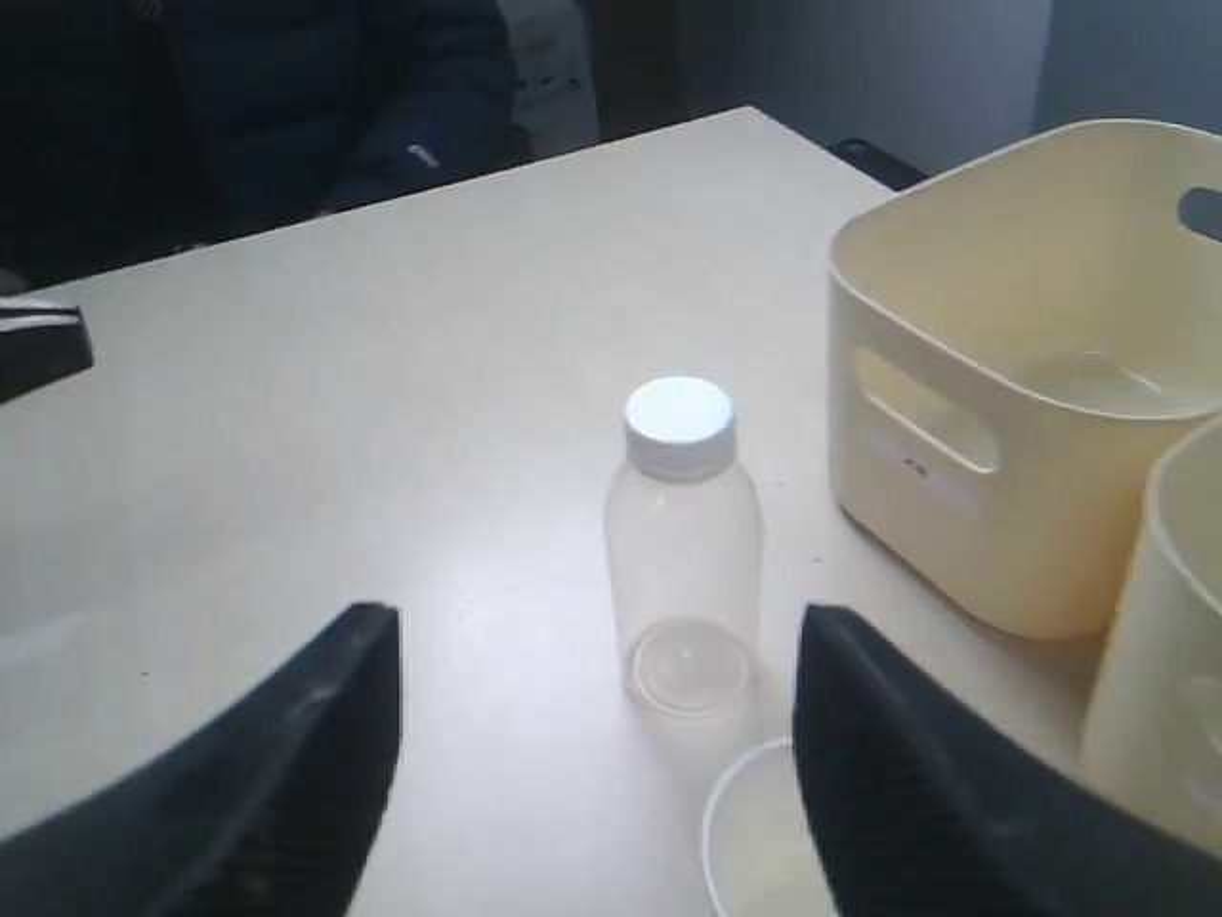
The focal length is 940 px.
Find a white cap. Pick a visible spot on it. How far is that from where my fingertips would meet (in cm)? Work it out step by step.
Where the fingertips would meet: at (603, 668), depth ≈ 12.0 cm
White cap: at (680, 425), depth ≈ 31.6 cm
Forward = object depth - fingertip depth = 31.6 - 12.0 = 19.6 cm
Right of the fingertips ≈ 2.5 cm
Down from the fingertips ≈ -3.0 cm
Total distance = sqrt(forward^2 + right^2 + down^2) = sqrt(19.6^2 + 2.5^2 + (-3.0)^2) = 20.0 cm
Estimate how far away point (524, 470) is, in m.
0.541
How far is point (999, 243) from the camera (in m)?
0.517
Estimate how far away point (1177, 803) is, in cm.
31.8
